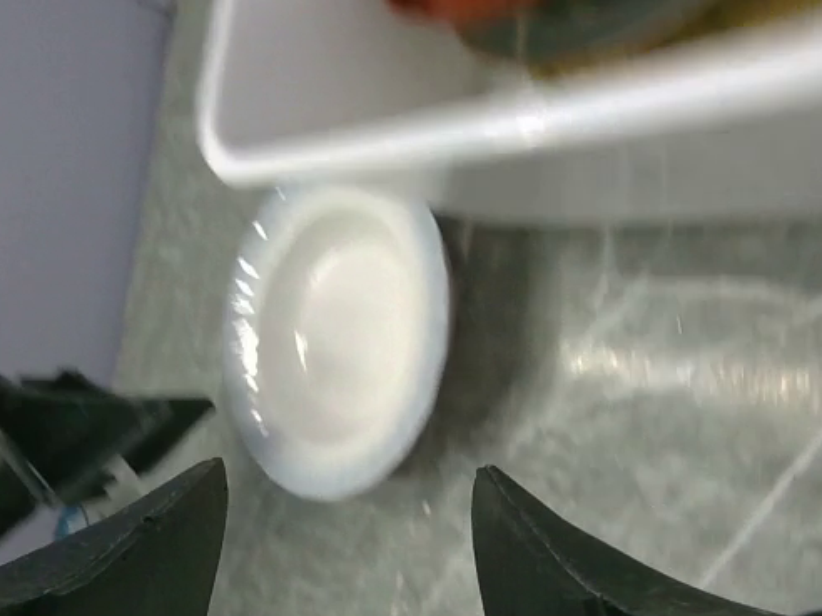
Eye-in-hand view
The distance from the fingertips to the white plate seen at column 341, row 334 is 11.4 inches.
